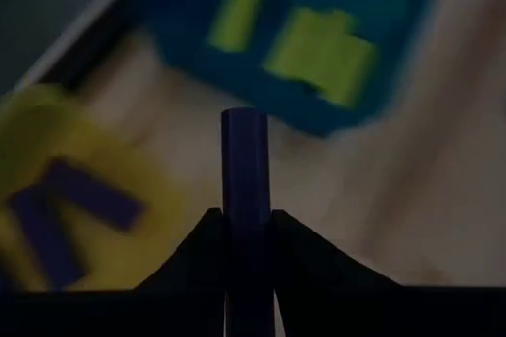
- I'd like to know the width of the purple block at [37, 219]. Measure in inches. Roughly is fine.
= 1
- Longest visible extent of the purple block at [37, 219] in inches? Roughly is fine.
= 3
